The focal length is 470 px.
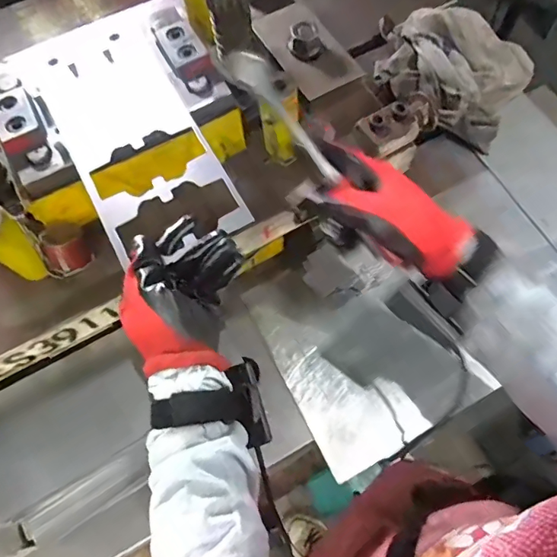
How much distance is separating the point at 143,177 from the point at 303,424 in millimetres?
335

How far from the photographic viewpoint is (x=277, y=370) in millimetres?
585

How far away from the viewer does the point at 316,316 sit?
61.5 cm

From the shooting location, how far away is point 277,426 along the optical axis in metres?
0.557

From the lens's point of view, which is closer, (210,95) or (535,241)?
(210,95)

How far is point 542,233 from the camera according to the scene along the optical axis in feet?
2.075

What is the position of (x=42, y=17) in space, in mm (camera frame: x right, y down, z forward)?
(-588, -651, 1178)

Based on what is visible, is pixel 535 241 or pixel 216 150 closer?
pixel 216 150

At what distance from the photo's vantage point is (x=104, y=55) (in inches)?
19.93

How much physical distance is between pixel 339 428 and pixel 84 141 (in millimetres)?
417

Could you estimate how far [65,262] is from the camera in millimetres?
481

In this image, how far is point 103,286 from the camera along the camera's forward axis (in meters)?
0.485

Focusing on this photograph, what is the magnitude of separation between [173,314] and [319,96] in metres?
0.367

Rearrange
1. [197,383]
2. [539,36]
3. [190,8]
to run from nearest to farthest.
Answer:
1. [197,383]
2. [190,8]
3. [539,36]

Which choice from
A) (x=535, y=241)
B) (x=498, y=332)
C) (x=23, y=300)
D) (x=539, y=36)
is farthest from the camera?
(x=539, y=36)

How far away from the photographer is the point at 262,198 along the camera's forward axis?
0.526m

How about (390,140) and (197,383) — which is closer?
(197,383)

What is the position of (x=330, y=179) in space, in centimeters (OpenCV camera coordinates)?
(4.4, -8.2, 38.9)

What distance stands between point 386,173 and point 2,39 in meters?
1.207

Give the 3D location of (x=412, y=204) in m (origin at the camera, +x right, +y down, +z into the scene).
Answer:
(0.111, -0.062, 0.385)

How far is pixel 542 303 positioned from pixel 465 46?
527mm

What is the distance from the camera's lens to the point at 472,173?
0.680m

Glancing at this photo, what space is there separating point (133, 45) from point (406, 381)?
1.721ft
